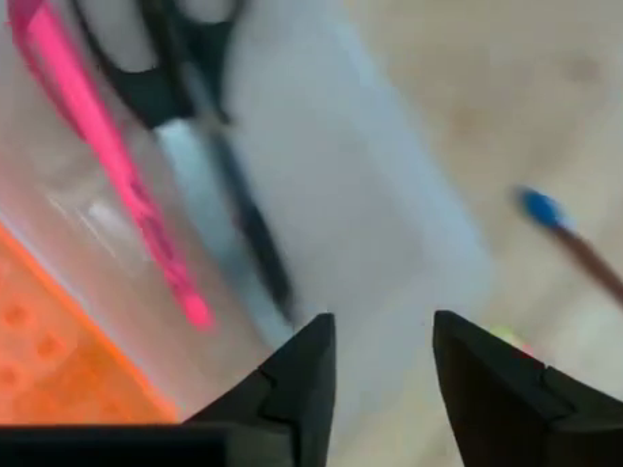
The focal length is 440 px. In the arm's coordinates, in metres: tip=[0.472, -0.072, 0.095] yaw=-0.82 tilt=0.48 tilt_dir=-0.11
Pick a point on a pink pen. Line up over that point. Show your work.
Pink pen: at (44, 42)
Going straight down, the gripper lands at: (283, 280)
Gap right in the picture ≈ -0.093 m
Gap up in the picture ≈ 0.095 m
Picture right, in the arm's axes = (cos(yaw), sin(yaw)) = (cos(-0.82), sin(-0.82)) = (0.682, -0.731)
Picture up, in the arm's axes = (-sin(yaw), cos(yaw)) = (0.731, 0.682)
Move = gap right × picture right + gap up × picture up = -0.093 × (0.682, -0.731) + 0.095 × (0.731, 0.682) = (0.006, 0.133) m
New position = tip + move = (0.472, -0.072) + (0.006, 0.133) = (0.478, 0.061) m
Distance to move = √(0.006² + 0.133²) = 0.133 m
Lined up already (within 0.02 m)? 0.133 ≥ 0.02, so no
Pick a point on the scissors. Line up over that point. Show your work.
Scissors: at (170, 94)
Going straight down, the gripper lands at: (283, 280)
Gap right in the picture ≈ -0.048 m
Gap up in the picture ≈ 0.082 m
Picture right, in the arm's axes = (cos(yaw), sin(yaw)) = (cos(-0.82), sin(-0.82)) = (0.682, -0.731)
Picture up, in the arm's axes = (-sin(yaw), cos(yaw)) = (0.731, 0.682)
Move = gap right × picture right + gap up × picture up = -0.048 × (0.682, -0.731) + 0.082 × (0.731, 0.682) = (0.027, 0.091) m
New position = tip + move = (0.472, -0.072) + (0.027, 0.091) = (0.499, 0.019) m
Distance to move = √(0.027² + 0.091²) = 0.095 m
Lined up already (within 0.02 m)? 0.095 ≥ 0.02, so no
